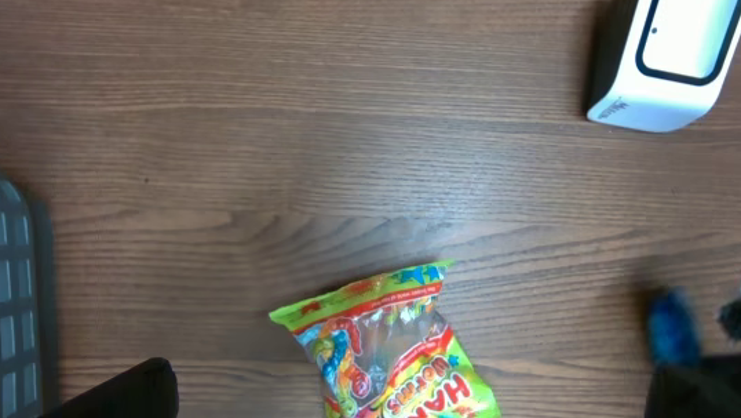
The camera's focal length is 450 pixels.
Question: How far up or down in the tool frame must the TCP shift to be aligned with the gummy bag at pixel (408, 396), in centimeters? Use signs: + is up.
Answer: -20

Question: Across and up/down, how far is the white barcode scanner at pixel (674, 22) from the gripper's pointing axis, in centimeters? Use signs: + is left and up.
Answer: [-21, 6]

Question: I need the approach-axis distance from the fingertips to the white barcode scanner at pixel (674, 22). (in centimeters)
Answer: 30

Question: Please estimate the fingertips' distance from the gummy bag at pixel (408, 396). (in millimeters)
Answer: 272

